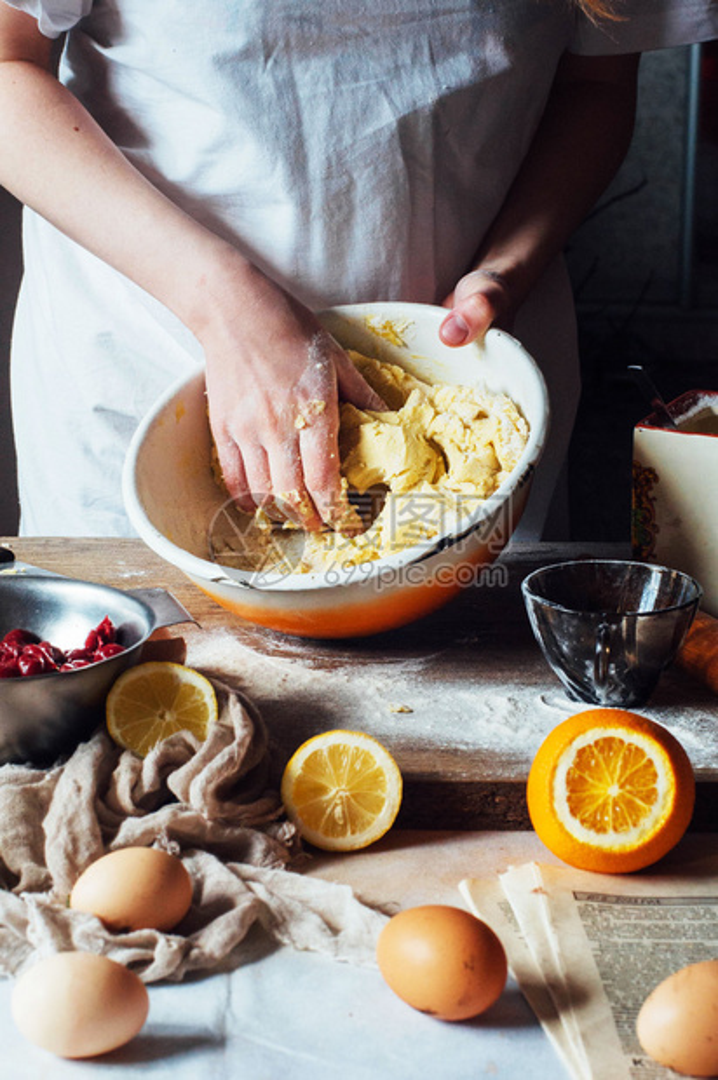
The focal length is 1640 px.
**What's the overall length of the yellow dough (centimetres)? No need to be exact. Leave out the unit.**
19

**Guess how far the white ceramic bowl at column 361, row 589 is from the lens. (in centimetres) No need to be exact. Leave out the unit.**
92

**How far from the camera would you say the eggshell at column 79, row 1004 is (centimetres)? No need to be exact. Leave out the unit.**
68

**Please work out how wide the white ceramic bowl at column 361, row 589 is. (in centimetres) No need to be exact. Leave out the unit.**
25

